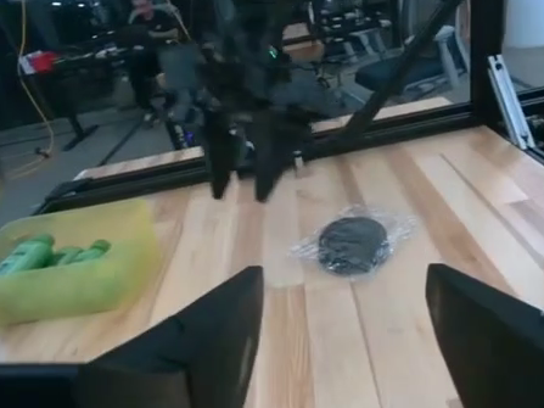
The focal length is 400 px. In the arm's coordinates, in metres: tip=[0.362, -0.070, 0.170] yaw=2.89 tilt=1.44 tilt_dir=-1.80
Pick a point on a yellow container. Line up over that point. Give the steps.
Yellow container: at (85, 288)
Going straight down, the gripper lands: below the image
Offset right in the image ~ -0.270 m
Offset up in the image ~ 0.224 m
Image right, in the arm's axes = (cos(yaw), sin(yaw)) = (cos(2.89), sin(2.89)) = (-0.969, 0.249)
Image up, in the arm's axes = (-sin(yaw), cos(yaw)) = (-0.249, -0.969)
Move = offset right * image right + offset up * image up = -0.270 * (-0.969, 0.249) + 0.224 * (-0.249, -0.969) = (0.206, -0.284) m
Goal = tip + move = (0.362, -0.070) + (0.206, -0.284) = (0.568, -0.354) m
Distance to move = sqrt(0.206**2 + (-0.284)**2) = 0.351 m
Lined up already (within 0.02 m)? 0.351 >= 0.02, so no
